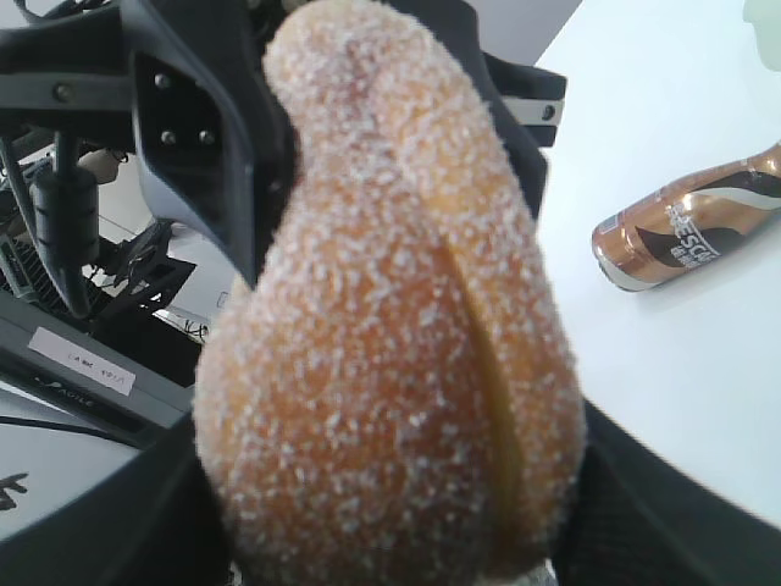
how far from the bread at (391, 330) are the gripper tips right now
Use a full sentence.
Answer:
Measured at the fingertips, my distance to the bread at (391, 330) is 54 millimetres.
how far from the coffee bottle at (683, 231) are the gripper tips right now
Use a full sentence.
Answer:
Measured at the fingertips, my distance to the coffee bottle at (683, 231) is 337 millimetres.
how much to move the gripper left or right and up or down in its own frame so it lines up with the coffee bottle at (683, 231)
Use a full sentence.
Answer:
The in-plane displacement from the gripper axis to the coffee bottle at (683, 231) amounts to 199 millimetres to the right and 66 millimetres down.
